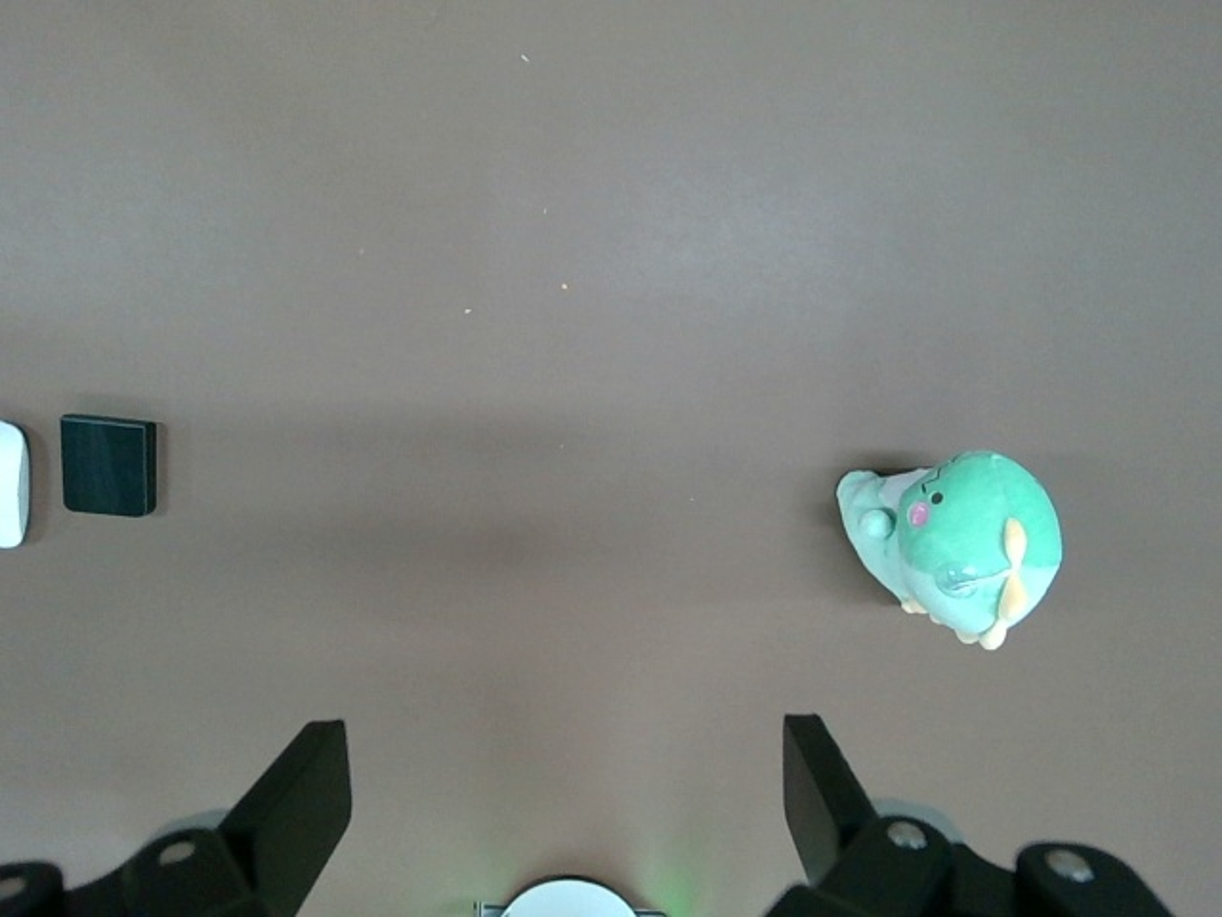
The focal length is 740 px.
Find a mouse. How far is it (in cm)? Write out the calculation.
Pixel: (10, 482)
Endpoints: (15, 426), (15, 547)
Size in the image = 547 - 426 = 121 px
Actual size ~ 10.6 cm
Distance = focal length * actual size / size in the image = 740 * 10.6 / 121 = 64.8 cm
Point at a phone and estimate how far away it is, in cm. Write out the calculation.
Pixel: (111, 467)
Endpoints: (108, 417), (108, 514)
Size in the image = 514 - 417 = 97 px
Actual size ~ 8.5 cm
Distance = focal length * actual size / size in the image = 740 * 8.5 / 97 = 64.8 cm
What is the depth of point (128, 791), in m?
0.705
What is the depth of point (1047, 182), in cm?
59.5
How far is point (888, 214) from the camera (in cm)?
60.1
